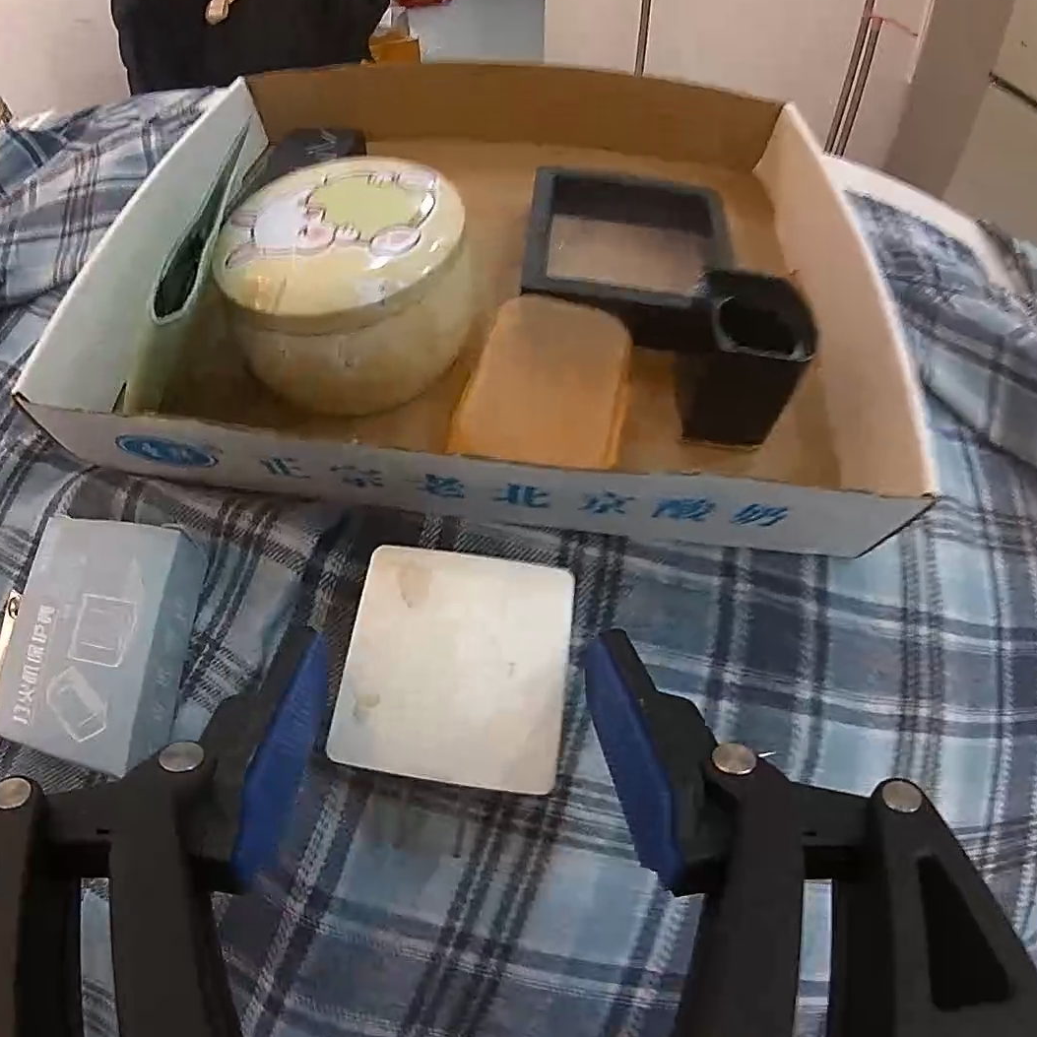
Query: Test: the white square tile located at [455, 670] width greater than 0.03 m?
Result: Yep
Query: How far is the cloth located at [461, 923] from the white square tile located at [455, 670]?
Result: ~0.060 m
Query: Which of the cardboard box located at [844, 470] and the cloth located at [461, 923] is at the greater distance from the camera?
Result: The cardboard box
